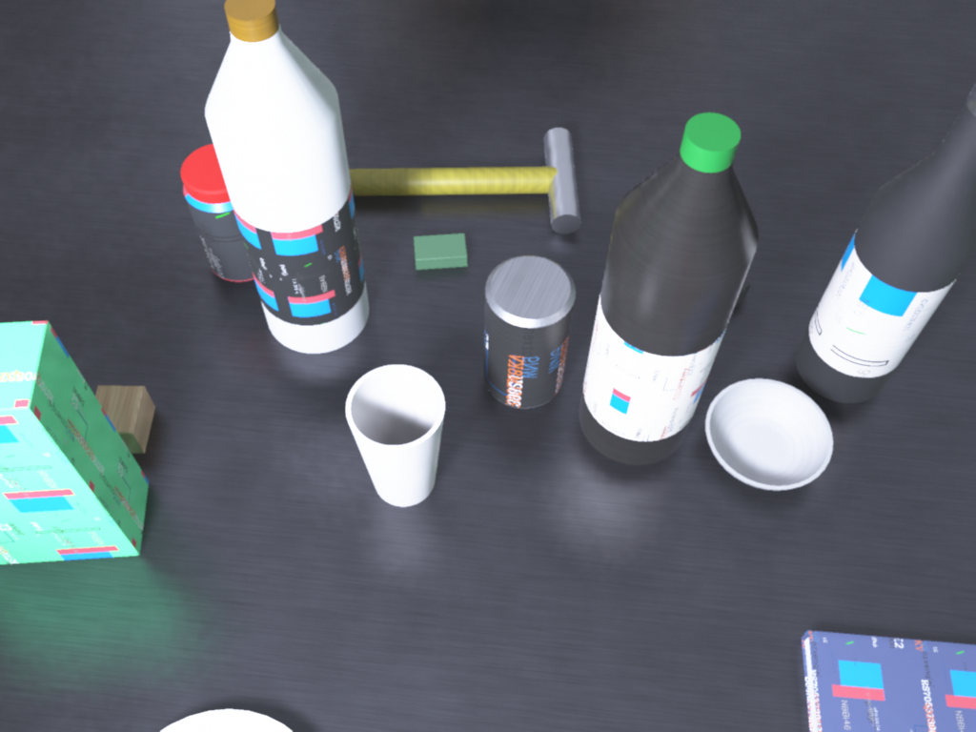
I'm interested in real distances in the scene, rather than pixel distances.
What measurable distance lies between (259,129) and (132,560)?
1.091 ft

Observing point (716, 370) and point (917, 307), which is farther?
point (716, 370)

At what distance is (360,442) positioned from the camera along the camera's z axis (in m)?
0.66

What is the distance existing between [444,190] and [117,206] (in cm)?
30.5

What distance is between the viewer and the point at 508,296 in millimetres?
703

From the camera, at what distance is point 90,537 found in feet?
2.25

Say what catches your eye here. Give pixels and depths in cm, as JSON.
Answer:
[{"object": "cup", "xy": [396, 420], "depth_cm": 73.0}, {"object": "bowl", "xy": [768, 435], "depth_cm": 77.9}]

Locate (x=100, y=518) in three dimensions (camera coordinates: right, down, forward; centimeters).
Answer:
(-26.4, 10.3, 66.2)

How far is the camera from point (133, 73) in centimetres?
100.3

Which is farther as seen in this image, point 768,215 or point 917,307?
point 768,215

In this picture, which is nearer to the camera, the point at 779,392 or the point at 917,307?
the point at 917,307

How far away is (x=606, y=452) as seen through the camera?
2.510 feet

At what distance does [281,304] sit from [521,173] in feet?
0.88

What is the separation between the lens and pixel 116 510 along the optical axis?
67.5 cm

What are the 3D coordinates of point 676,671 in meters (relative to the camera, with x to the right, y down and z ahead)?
(0.132, 0.213, 0.680)

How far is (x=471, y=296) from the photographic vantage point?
2.803ft

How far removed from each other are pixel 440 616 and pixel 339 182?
12.48 inches

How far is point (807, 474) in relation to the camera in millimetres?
744
